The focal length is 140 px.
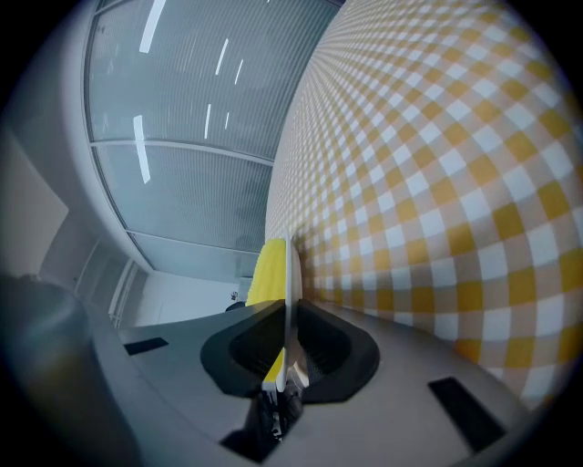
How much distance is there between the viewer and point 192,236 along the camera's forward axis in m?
1.262

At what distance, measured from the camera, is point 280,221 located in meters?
0.293

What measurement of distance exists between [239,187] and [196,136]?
44.8 cm

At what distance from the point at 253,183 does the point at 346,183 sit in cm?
95.8

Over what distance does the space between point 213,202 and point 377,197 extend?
118.2 centimetres

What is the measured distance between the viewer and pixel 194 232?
3.997 ft

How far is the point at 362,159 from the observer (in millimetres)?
88

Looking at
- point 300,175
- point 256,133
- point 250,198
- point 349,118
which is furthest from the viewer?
point 250,198

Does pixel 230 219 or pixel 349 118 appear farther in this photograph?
pixel 230 219

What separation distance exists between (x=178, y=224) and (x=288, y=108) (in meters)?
1.352

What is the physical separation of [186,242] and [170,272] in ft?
3.712

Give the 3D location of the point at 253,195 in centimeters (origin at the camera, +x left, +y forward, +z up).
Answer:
(30.4, 101.9, 28.4)

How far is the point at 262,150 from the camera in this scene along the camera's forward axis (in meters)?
0.776

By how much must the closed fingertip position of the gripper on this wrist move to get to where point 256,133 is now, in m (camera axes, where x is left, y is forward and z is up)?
(0.210, 0.590, 0.636)

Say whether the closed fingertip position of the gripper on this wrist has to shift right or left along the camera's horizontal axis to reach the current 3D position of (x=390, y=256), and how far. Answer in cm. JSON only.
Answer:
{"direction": "right", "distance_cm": 5.6}

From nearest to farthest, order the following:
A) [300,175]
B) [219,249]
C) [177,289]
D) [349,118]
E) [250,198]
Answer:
[349,118], [300,175], [250,198], [219,249], [177,289]

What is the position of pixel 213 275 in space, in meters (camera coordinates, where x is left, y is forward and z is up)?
(1.242, 1.926, -0.664)

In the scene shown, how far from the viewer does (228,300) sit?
206.2cm

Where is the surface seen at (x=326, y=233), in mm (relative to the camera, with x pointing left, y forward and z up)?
(-30, 120, 0)

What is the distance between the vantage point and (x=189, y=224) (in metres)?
1.139

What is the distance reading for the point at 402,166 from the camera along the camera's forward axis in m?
0.057

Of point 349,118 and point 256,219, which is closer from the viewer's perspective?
point 349,118

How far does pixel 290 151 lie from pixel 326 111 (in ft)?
0.596

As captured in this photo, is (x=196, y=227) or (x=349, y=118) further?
(x=196, y=227)

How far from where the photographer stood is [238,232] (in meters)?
1.292

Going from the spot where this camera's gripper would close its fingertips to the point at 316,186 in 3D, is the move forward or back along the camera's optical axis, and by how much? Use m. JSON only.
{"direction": "forward", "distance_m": 0.047}

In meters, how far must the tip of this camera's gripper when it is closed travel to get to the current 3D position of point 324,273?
0.039
